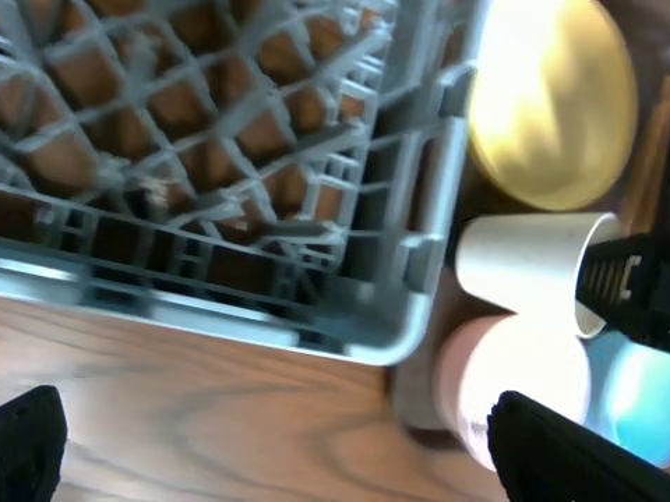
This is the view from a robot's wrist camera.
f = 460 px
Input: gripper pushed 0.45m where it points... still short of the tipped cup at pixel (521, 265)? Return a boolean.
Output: False
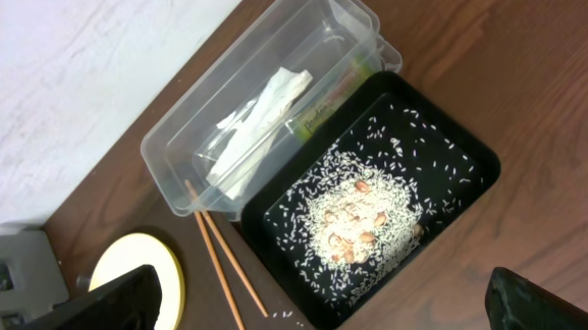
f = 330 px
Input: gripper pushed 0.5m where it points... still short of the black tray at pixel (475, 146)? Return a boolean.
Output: False
